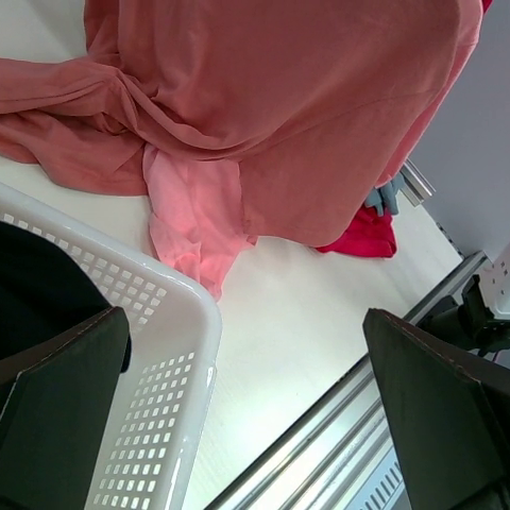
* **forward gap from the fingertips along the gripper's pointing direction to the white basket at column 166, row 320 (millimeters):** 104
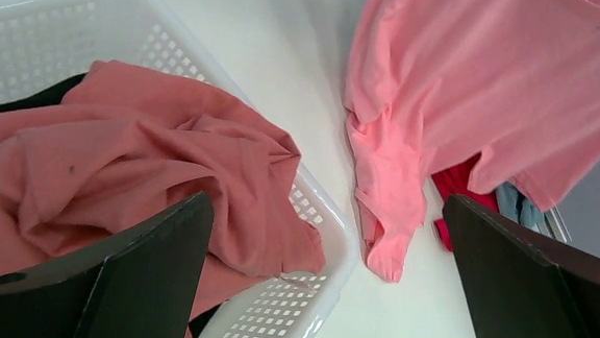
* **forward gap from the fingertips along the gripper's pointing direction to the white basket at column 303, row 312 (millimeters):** 31
